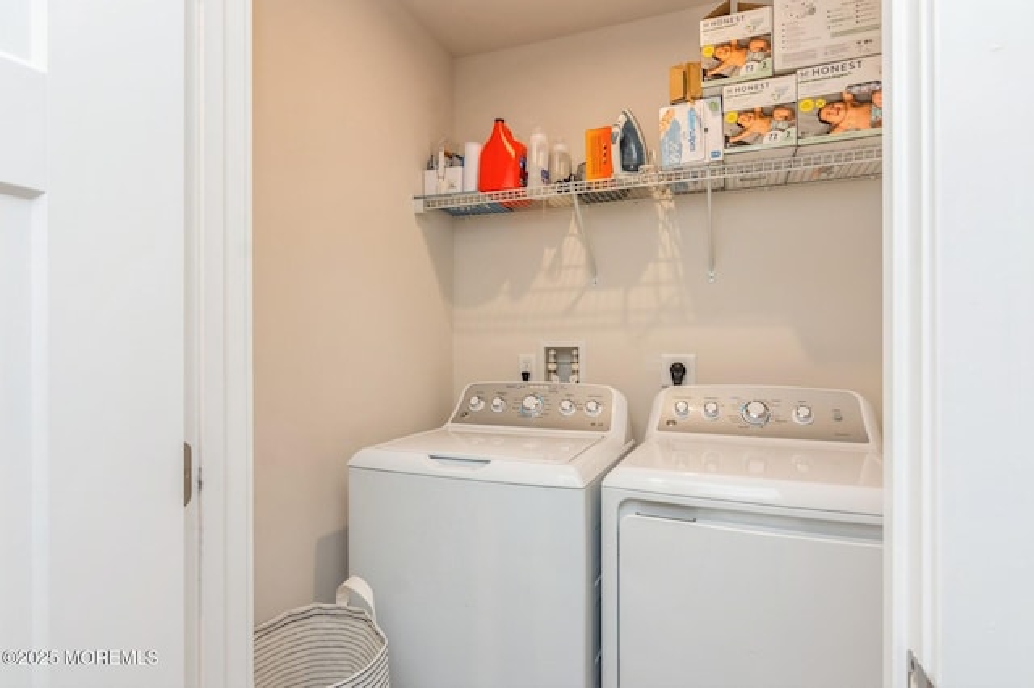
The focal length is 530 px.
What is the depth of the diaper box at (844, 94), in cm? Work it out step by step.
Endpoints: (838, 61), (838, 140)
Actual span ≈ 20.5 cm
Span in pixels = 140 - 61 = 79 px
Depth = focal length · actual span / span in pixels = 530 · 20.5 / 79 = 137.5 cm
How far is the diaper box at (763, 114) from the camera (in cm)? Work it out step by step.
Endpoints: (759, 79), (759, 150)
Actual span ≈ 19.5 cm
Span in pixels = 150 - 79 = 71 px
Depth = focal length · actual span / span in pixels = 530 · 19.5 / 71 = 145.6 cm
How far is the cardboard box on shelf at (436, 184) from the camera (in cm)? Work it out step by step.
Endpoints: (422, 182), (463, 178)
Actual span ≈ 14.9 cm
Span in pixels = √((463 - 422)² + (182 - 178)²) = 41 px
Depth = focal length · actual span / span in pixels = 530 · 14.9 / 41 = 192.6 cm
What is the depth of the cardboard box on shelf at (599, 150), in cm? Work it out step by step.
Endpoints: (597, 127), (599, 180)
Actual span ≈ 18.2 cm
Span in pixels = √((599 - 597)² + (180 - 127)²) = 53 px
Depth = focal length · actual span / span in pixels = 530 · 18.2 / 53 = 182.0 cm
